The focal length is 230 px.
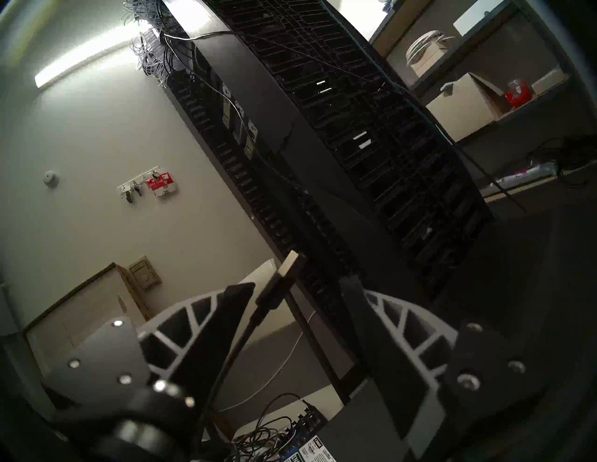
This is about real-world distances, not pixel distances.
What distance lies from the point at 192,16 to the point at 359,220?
2.021 feet

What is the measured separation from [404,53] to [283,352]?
6.008 ft

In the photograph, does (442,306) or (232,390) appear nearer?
(442,306)

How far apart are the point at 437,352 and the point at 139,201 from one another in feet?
3.931

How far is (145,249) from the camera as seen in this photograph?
946 millimetres

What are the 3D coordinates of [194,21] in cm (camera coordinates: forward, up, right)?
(44.9, 48.7, -24.0)

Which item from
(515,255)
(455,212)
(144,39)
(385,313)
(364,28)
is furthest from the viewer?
(364,28)

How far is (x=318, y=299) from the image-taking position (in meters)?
1.004

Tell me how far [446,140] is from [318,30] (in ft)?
1.244

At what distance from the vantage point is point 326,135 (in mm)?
389

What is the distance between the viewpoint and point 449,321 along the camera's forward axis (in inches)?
11.56

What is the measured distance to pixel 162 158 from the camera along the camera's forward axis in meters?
1.053

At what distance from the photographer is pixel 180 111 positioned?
1.059 meters

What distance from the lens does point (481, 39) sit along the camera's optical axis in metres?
0.815

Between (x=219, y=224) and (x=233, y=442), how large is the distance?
33.57 inches

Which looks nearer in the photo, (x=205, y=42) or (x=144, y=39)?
(x=205, y=42)

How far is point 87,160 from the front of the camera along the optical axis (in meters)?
0.930

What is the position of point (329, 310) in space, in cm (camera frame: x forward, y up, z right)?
(100.4, -38.5, 15.4)

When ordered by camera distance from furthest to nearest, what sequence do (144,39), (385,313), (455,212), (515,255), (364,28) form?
(364,28)
(144,39)
(455,212)
(515,255)
(385,313)

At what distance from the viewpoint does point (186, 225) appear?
102.4cm

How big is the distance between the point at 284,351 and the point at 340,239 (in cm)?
59.5

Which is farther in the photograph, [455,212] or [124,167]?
[124,167]

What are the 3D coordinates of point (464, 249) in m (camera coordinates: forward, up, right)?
(0.429, -0.050, 0.347)
